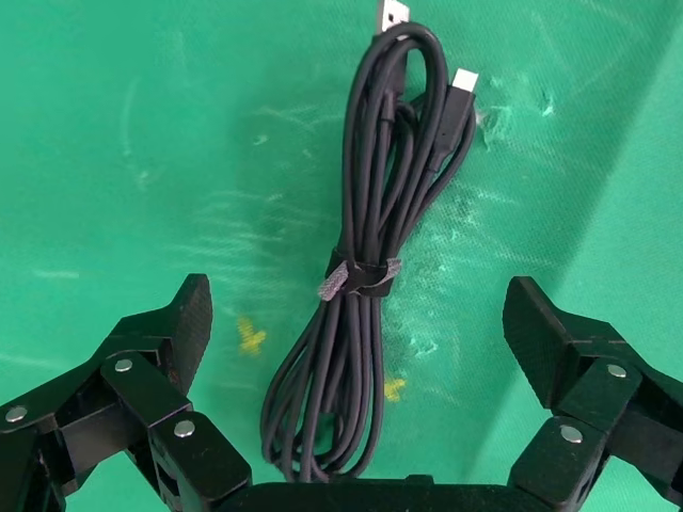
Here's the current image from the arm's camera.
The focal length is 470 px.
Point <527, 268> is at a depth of 0.186 metres.
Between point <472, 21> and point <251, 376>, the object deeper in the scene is point <251, 376>.
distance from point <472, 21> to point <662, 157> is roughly 0.089 metres
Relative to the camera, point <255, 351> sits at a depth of 0.194 metres.
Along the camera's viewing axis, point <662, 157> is 0.178 metres out.
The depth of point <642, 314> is 0.190 metres.
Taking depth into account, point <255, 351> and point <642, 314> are 0.160 metres apart.
